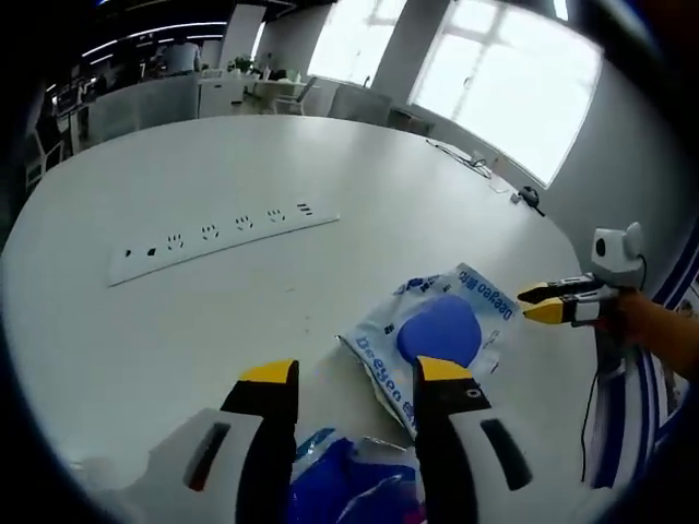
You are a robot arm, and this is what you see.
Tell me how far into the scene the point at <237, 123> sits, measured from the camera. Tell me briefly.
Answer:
About 50.2 cm from the camera.
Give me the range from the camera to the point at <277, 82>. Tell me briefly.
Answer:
215.2 cm or so.
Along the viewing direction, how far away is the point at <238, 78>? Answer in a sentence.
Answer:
The point at <238, 78> sits about 179.8 cm away.
